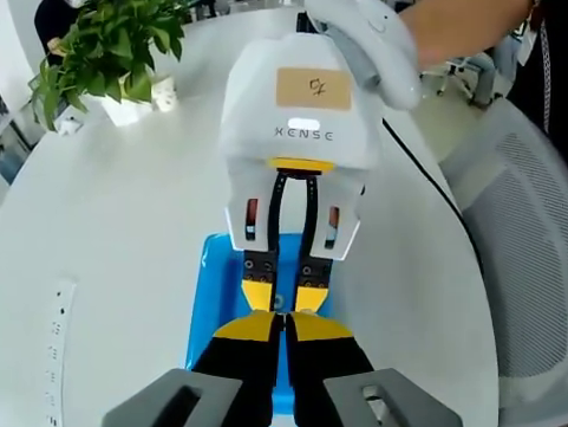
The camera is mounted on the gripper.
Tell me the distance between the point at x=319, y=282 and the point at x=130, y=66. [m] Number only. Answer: 0.484
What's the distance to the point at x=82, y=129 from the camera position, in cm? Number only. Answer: 52.9
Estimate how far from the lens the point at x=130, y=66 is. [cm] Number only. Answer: 34.4
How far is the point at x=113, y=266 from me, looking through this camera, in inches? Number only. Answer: 11.3
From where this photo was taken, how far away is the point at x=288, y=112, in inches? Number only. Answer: 3.0
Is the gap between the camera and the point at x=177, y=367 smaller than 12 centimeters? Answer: No
